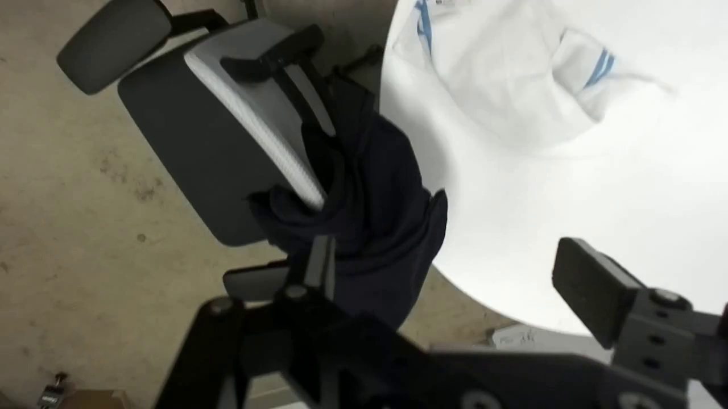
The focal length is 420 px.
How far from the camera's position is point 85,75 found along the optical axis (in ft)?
2.641

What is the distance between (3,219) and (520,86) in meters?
1.961

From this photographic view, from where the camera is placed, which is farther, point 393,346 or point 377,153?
point 377,153

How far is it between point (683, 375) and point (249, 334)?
0.097 meters

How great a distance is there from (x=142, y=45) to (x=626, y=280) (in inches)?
34.39

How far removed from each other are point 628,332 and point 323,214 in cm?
33.0

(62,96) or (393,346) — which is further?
(62,96)

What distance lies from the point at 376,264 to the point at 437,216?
8.2 cm

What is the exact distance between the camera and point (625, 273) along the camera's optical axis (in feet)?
0.421

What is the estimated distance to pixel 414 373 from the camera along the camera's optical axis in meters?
0.081

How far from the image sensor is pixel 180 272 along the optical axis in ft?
5.671

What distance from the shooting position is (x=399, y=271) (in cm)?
42.4

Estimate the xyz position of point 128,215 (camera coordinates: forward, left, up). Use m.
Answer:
(1.611, 0.914, -0.036)

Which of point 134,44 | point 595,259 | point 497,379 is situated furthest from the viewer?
point 134,44

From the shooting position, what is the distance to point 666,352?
88 millimetres

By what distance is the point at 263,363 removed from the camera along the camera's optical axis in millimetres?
115

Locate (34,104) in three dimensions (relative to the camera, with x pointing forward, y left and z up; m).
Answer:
(1.432, 1.133, 0.348)

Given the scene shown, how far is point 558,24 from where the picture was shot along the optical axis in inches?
18.68

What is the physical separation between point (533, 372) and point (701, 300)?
74.2 cm

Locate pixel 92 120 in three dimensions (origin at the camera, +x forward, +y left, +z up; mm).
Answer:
(1450, 947, 296)

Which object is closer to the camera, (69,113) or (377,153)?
(377,153)

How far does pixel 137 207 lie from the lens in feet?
5.232

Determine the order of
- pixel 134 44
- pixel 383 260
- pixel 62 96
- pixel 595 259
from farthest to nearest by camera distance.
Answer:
pixel 62 96 > pixel 134 44 > pixel 383 260 > pixel 595 259
